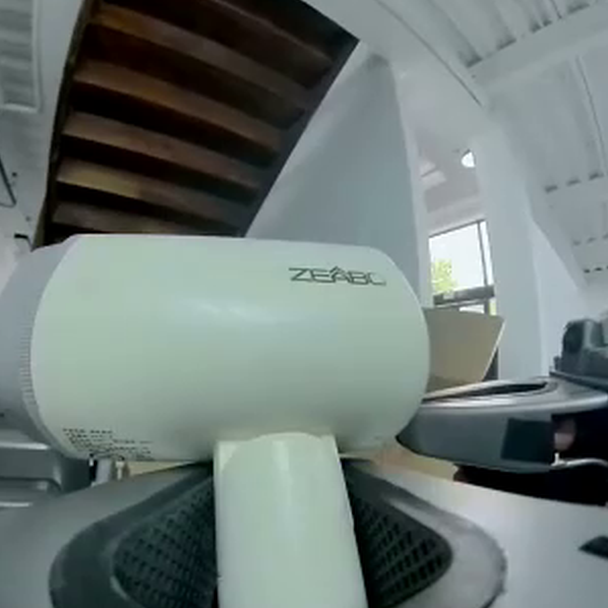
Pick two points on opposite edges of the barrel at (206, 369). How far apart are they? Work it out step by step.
Physical size ≈ 6.6 cm
Opposite edges: (204, 459), (209, 237)
Size in the image = sqrt((209 - 204)^2 + (459 - 237)^2) = 222 px
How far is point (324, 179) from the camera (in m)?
1.58
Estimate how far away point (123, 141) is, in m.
1.35
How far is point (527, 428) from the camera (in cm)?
11.0
